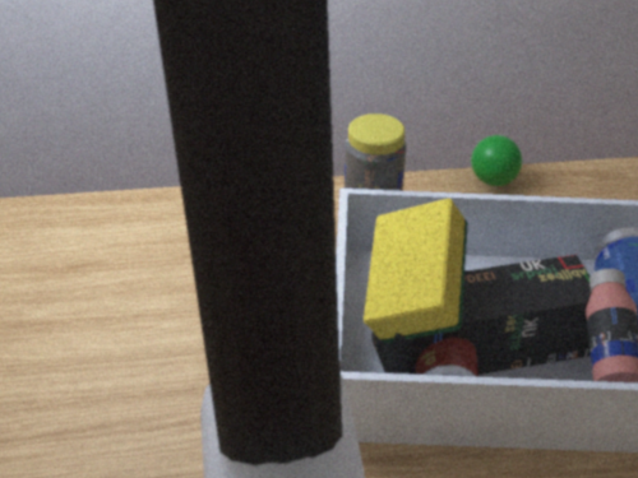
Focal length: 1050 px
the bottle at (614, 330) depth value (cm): 86
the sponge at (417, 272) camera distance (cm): 87
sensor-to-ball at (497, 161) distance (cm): 114
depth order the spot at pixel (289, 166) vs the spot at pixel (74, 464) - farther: spot at pixel (74, 464)
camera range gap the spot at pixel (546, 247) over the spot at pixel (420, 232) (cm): 16
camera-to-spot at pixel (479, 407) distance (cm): 85
